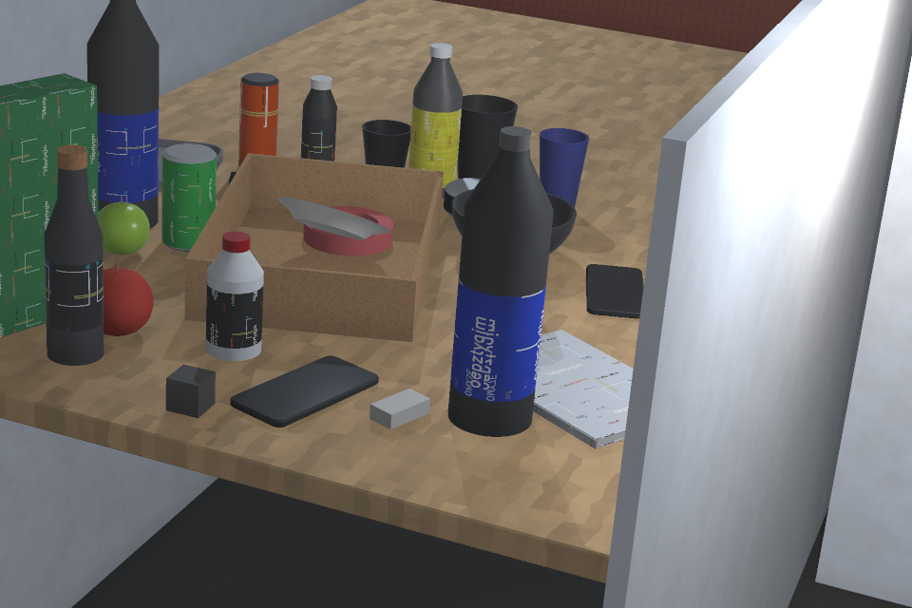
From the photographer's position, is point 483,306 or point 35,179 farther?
point 35,179

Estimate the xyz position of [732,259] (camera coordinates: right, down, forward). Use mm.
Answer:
(273, -44, 1697)

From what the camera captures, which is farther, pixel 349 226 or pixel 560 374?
pixel 349 226

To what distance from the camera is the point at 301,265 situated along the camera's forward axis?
2117 mm

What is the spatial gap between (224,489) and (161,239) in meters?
1.122

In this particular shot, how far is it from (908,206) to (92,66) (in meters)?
1.337

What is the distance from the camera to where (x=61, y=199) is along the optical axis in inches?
69.60

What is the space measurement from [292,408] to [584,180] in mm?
876

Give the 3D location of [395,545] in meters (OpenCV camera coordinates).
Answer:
(-0.107, 0.430, 3.054)

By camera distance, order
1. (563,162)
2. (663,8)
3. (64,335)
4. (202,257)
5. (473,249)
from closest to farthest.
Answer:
(473,249), (64,335), (202,257), (563,162), (663,8)

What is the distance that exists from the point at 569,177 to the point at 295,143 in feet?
1.511

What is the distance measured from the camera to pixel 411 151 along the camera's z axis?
237.5cm

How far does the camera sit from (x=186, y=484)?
3.108m

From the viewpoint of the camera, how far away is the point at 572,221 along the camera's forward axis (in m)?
2.165

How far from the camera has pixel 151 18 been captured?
2647 mm

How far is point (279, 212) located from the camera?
7.482 feet

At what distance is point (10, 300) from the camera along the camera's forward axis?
186.8 cm
